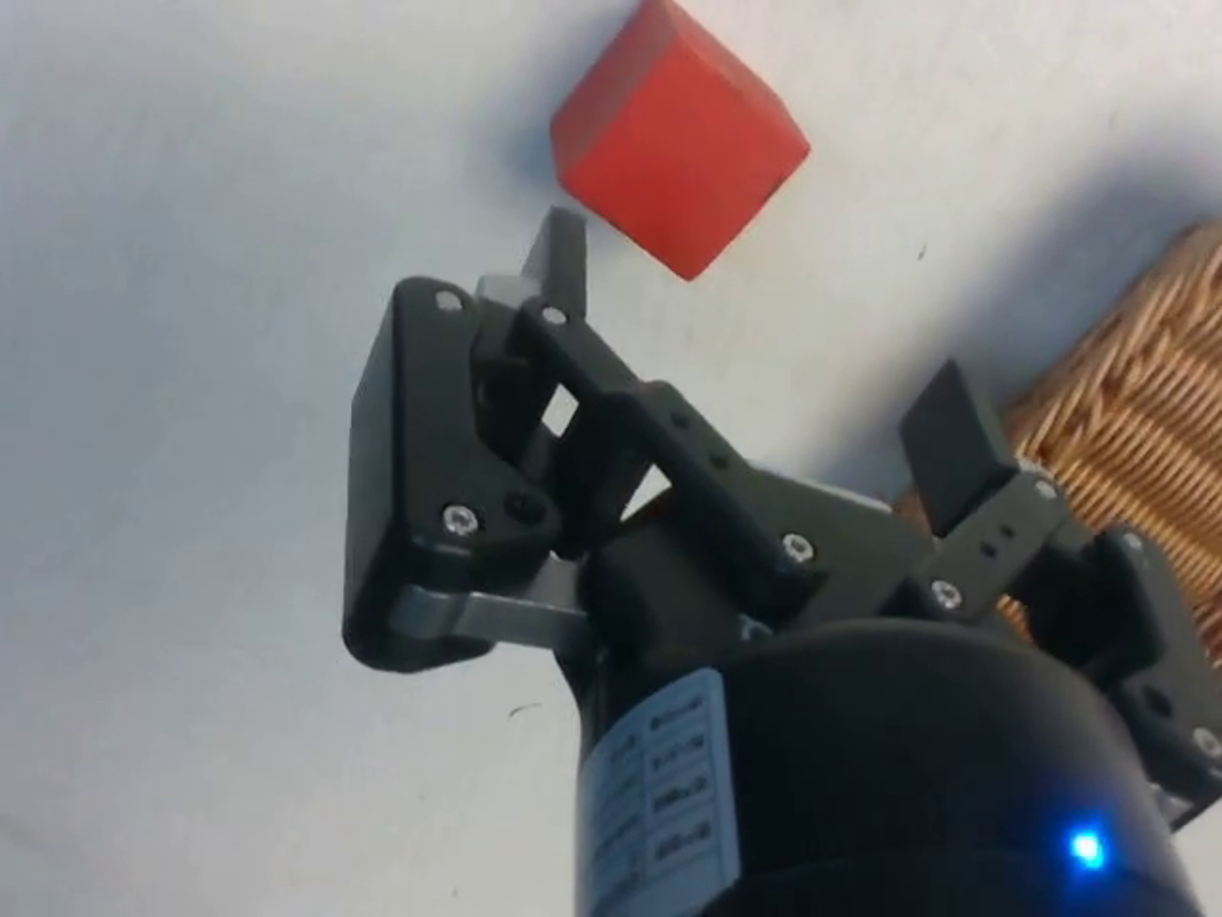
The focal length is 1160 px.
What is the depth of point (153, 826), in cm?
51.4
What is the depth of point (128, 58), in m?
0.330
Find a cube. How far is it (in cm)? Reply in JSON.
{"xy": [674, 134], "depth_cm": 30.3}
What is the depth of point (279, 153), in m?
0.348
